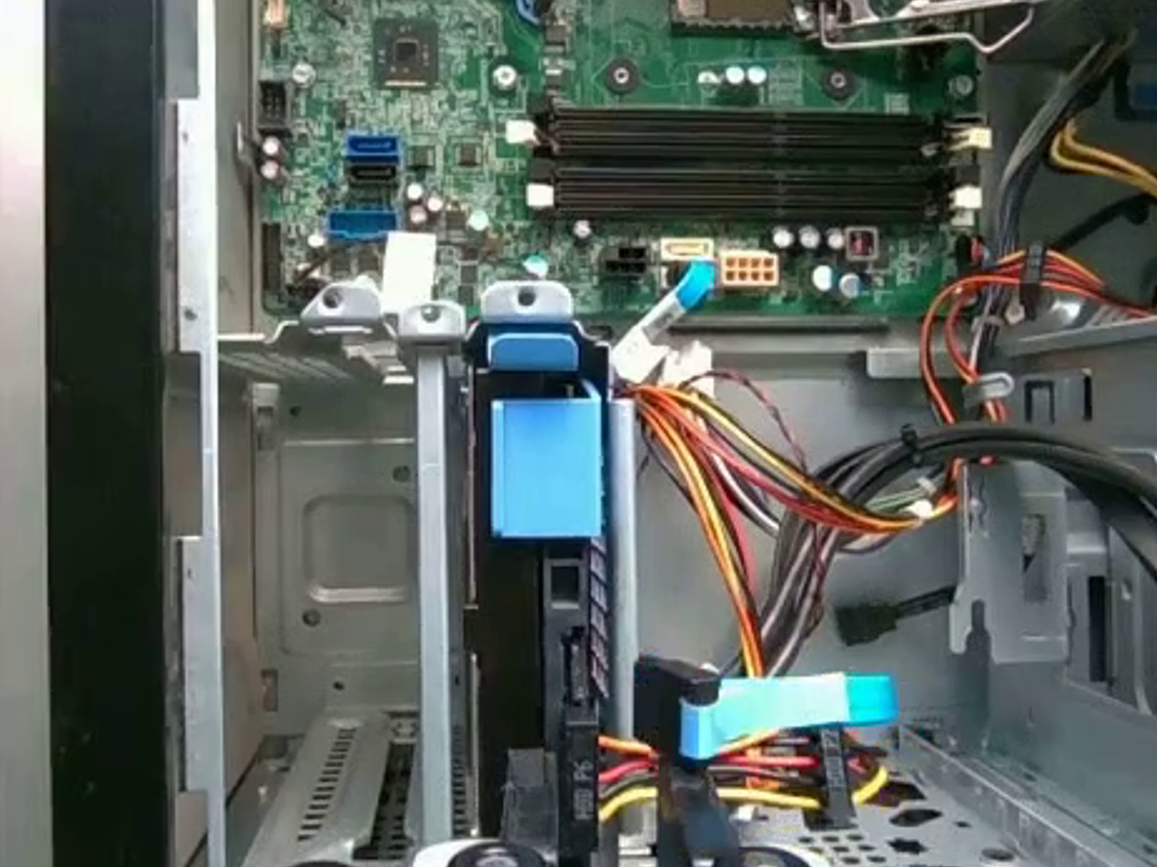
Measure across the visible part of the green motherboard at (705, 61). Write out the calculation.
Real size ≈ 24.4 cm
Endpoints: (261, 61), (972, 61)
Size in the image = 972 − 261 = 711 px
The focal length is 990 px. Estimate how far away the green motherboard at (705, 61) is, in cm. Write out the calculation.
Depth = focal length × real size ÷ size in the image = 990 × 24.4 ÷ 711 = 34.0 cm
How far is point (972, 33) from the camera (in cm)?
33.1
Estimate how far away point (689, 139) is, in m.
0.333
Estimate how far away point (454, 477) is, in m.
0.192
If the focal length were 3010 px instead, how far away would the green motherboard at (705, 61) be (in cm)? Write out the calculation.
Depth = focal length × real size ÷ size in the image = 3010 × 24.4 ÷ 711 = 103.3 cm
